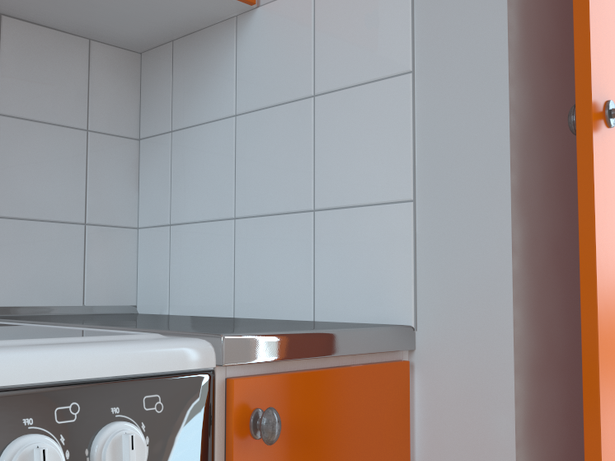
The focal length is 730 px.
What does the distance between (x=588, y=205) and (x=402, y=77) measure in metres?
0.33

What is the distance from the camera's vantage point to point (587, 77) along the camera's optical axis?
2.93 ft

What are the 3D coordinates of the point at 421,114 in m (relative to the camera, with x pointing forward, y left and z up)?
(1.06, -0.16, 0.17)

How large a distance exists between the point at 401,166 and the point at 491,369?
0.31m

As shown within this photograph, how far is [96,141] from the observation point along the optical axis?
4.70 ft

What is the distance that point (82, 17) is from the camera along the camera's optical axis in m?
1.33

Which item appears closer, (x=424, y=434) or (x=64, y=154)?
(x=424, y=434)

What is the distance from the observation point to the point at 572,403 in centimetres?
107

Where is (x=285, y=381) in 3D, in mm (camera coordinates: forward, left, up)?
(837, 25, -173)

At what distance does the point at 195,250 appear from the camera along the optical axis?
1364 millimetres

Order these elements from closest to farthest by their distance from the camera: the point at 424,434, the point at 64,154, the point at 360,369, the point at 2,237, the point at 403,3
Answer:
the point at 360,369
the point at 424,434
the point at 403,3
the point at 2,237
the point at 64,154

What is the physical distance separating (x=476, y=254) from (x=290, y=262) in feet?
1.08

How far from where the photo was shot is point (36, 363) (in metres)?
0.61

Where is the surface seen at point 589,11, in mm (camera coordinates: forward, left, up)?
(896, -332, 258)

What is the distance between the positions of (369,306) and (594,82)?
43 cm

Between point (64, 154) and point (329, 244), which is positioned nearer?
point (329, 244)

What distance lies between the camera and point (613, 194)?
910 mm

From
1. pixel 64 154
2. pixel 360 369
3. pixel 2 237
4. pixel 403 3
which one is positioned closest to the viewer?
pixel 360 369

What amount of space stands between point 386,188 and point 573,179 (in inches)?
10.9

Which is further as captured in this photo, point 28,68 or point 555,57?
point 28,68

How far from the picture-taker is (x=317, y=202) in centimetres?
117

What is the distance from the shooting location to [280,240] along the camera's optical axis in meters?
1.22

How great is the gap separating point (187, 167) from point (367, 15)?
1.53ft
